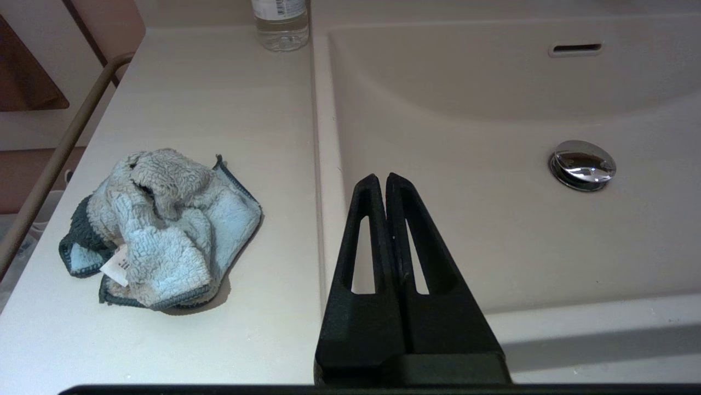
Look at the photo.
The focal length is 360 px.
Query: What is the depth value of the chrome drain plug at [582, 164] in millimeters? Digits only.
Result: 385
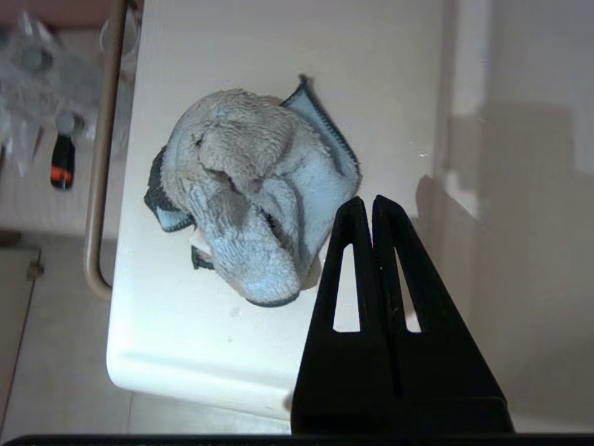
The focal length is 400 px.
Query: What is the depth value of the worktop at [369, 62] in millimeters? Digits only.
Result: 264
